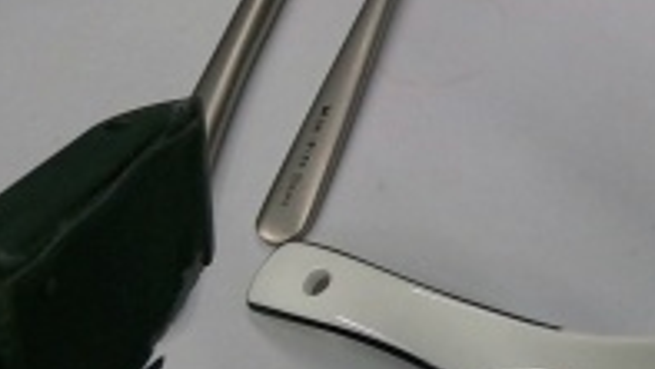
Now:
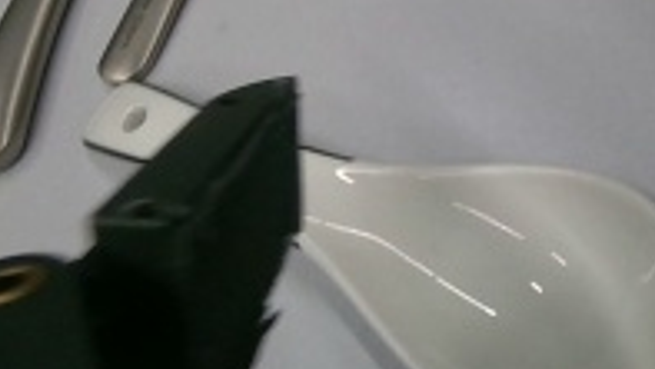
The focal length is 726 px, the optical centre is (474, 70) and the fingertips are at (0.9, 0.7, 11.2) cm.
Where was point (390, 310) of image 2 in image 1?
out of view
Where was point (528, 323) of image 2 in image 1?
out of view
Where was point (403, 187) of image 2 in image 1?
[621, 362]
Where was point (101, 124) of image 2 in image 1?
[270, 286]
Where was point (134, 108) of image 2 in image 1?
[314, 270]
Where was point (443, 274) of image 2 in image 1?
out of view
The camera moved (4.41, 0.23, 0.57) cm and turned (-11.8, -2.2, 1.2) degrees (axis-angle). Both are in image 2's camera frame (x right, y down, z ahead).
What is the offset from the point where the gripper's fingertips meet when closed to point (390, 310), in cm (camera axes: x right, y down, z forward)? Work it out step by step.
In image 1: out of view, so can't triangulate
Depth by eye ~ 11.7 cm
Right of the camera = (x - centre x) * depth / focal length = (390 - 474) * 11.7 / 726 = -1.4 cm
Down from the camera = (y - centre y) * depth / focal length = (310 - 70) * 11.7 / 726 = 3.9 cm
Offset = (right, down, depth) - fingertips = (-1.4, 3.9, 11.7) - (0.9, 0.7, 11.2) = (-2.3, 3.2, 0.5) cm
Would the fingertips close on that exact spot? no
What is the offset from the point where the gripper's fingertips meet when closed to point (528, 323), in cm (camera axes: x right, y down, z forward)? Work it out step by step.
In image 1: out of view, so can't triangulate
Depth by eye ~ 10.9 cm
Right of the camera = (x - centre x) * depth / focal length = (528 - 474) * 10.9 / 726 = 0.8 cm
Down from the camera = (y - centre y) * depth / focal length = (323 - 70) * 10.9 / 726 = 3.8 cm
Offset = (right, down, depth) - fingertips = (0.8, 3.8, 10.9) - (0.9, 0.7, 11.2) = (-0.1, 3.1, -0.3) cm
Would the fingertips close on that exact spot? no
